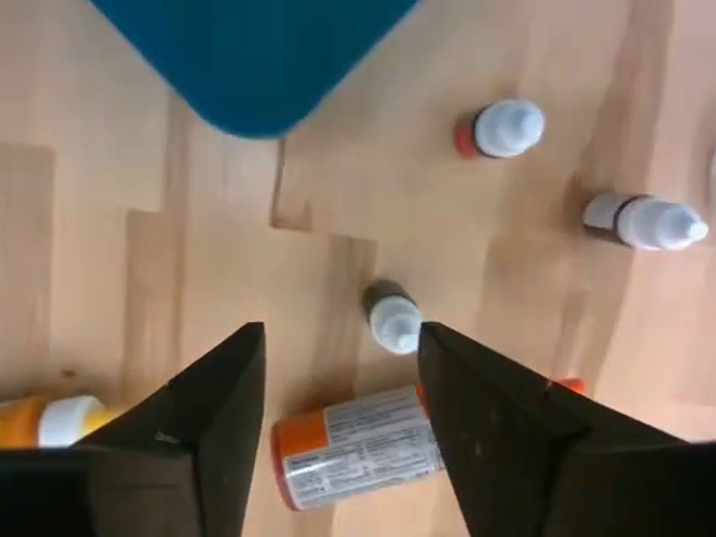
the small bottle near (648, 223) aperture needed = 0.7 inches
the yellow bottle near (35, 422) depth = 7.3 inches
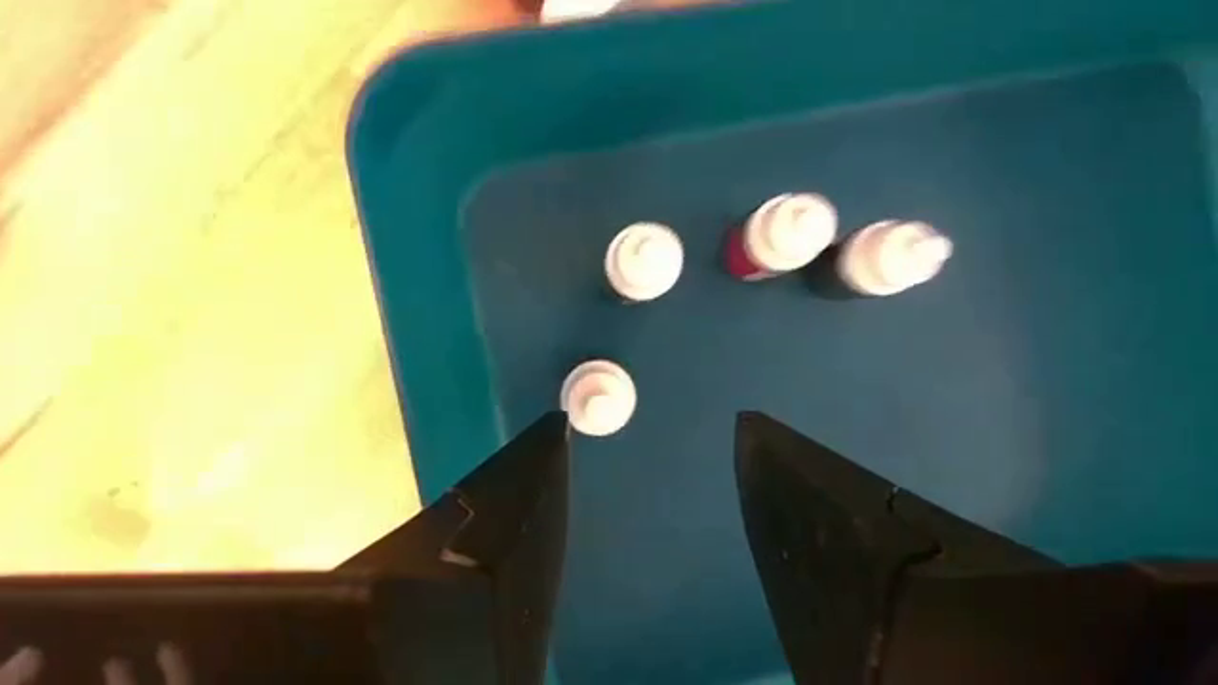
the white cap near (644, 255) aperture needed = 0.7 inches
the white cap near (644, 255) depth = 5.5 inches
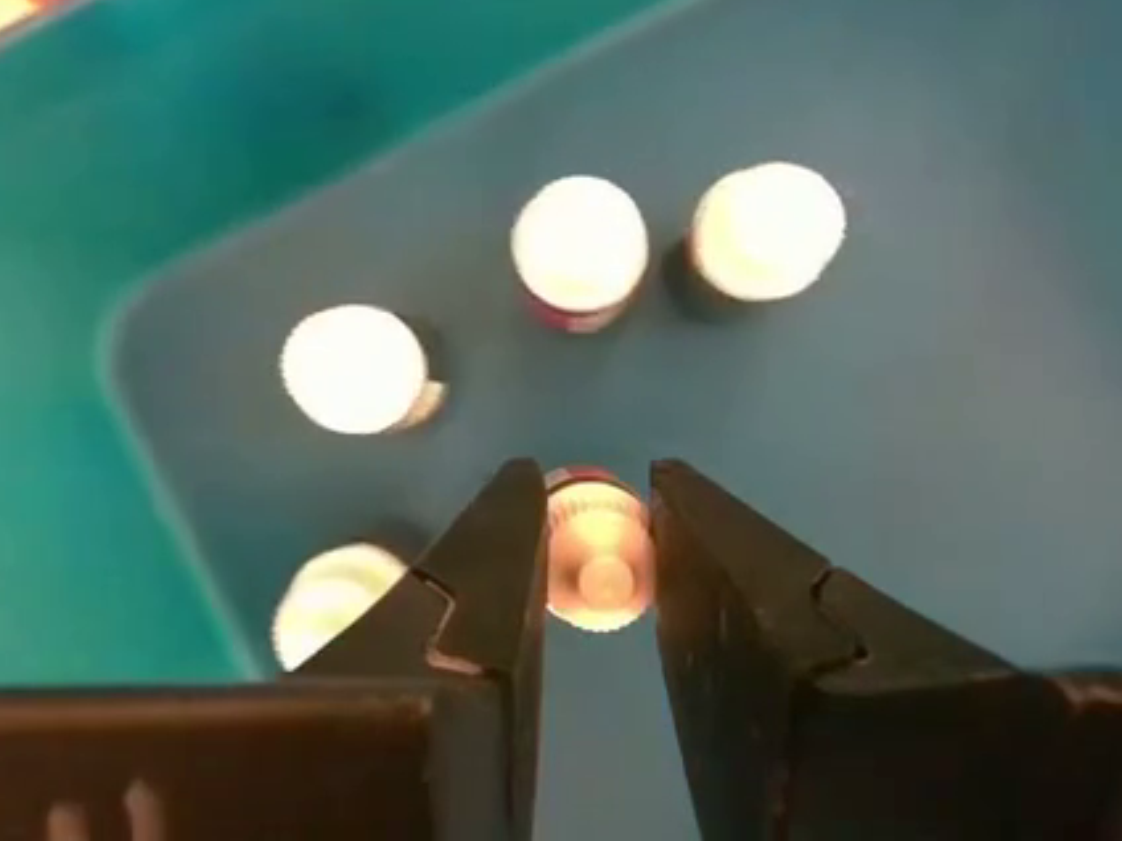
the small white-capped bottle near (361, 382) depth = 4.5 inches
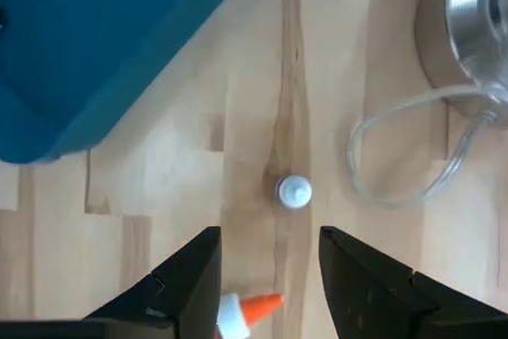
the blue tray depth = 9.0 inches
